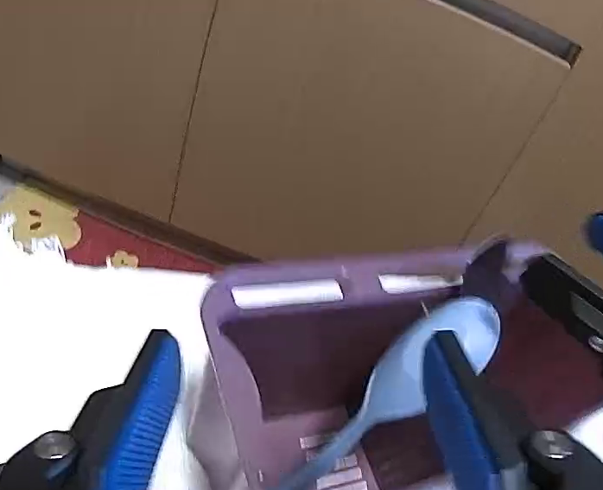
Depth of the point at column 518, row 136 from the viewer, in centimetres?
Approximately 65.4 cm.

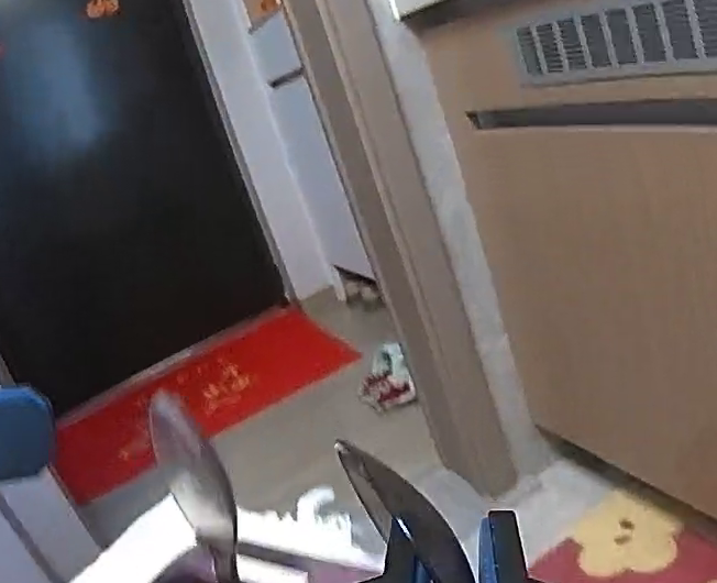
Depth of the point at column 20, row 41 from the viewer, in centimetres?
Approximately 201.1 cm.

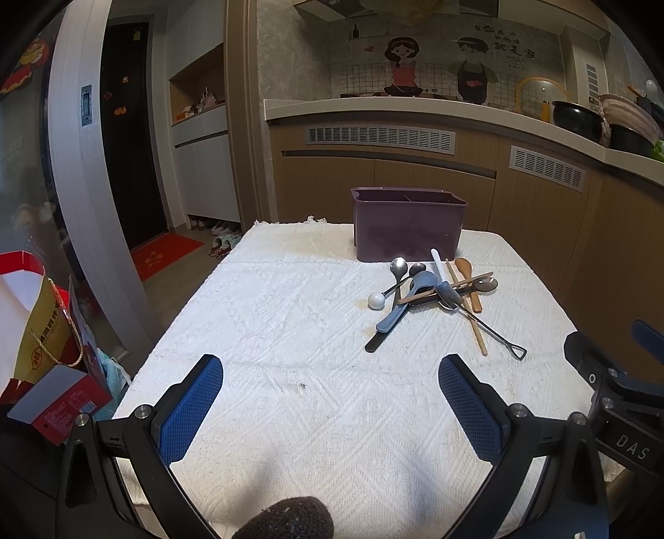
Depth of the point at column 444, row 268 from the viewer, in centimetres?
Approximately 39.9 cm.

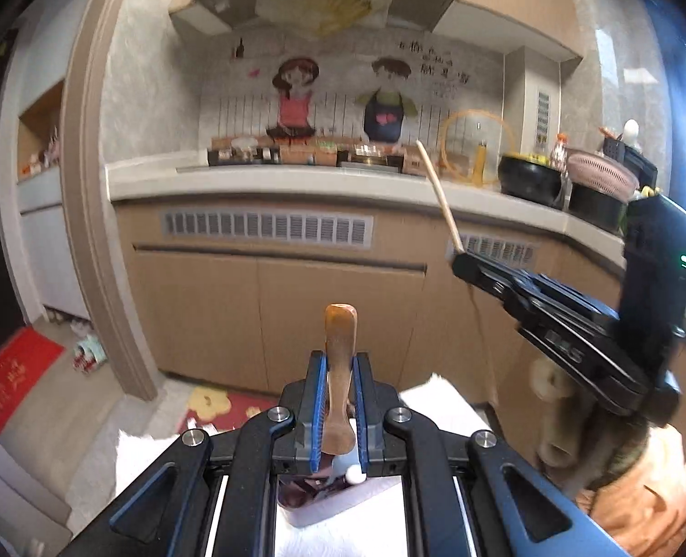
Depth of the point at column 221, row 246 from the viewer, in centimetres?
Approximately 70.7 cm.

